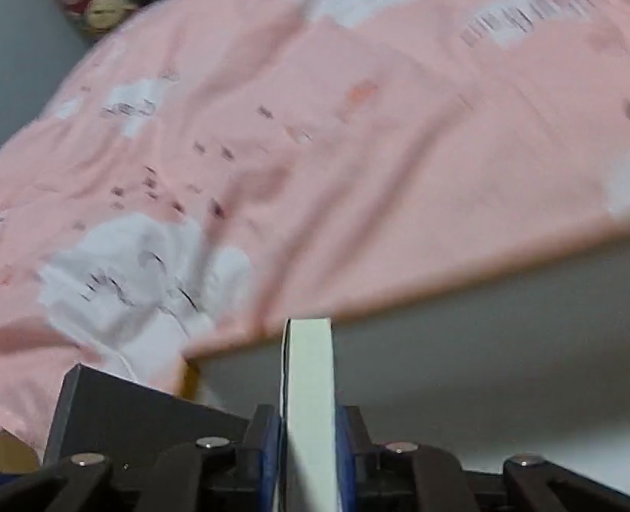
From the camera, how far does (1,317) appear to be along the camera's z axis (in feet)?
1.735

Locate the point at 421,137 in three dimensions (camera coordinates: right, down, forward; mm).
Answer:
(80, -89, 422)

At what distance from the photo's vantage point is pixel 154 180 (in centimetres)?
64.0

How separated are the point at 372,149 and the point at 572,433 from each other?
25.6 centimetres

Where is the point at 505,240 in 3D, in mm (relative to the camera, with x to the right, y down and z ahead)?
(122, -11, 357)

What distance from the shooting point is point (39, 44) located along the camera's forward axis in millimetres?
1842

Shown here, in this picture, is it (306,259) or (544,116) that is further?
(306,259)

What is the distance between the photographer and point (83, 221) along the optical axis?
22.42 inches

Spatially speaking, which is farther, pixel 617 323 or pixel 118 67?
pixel 118 67

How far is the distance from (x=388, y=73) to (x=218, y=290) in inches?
11.46

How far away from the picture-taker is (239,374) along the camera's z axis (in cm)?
32.9

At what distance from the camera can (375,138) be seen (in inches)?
17.37

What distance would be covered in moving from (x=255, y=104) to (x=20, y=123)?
1.468m

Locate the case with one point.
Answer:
(120,419)

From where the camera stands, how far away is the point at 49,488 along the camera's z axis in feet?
0.260

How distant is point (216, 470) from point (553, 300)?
0.601 feet

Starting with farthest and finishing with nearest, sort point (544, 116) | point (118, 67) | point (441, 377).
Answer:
point (118, 67) > point (544, 116) > point (441, 377)

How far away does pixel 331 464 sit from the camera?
119 mm
